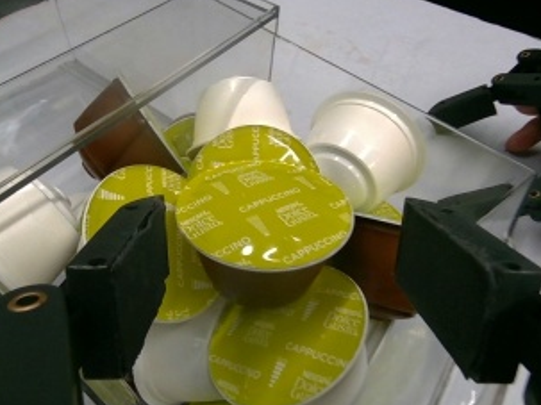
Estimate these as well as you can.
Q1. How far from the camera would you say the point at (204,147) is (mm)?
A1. Estimated at 148 millimetres.

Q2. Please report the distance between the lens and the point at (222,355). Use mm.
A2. Roughly 122 millimetres.

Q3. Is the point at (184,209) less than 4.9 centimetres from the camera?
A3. no

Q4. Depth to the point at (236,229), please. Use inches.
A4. Somewhere near 4.0 inches.

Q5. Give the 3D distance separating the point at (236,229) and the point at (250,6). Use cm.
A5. Around 12.5 centimetres, point to point.

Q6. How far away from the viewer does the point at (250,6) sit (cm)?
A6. Looks like 17.9 centimetres.

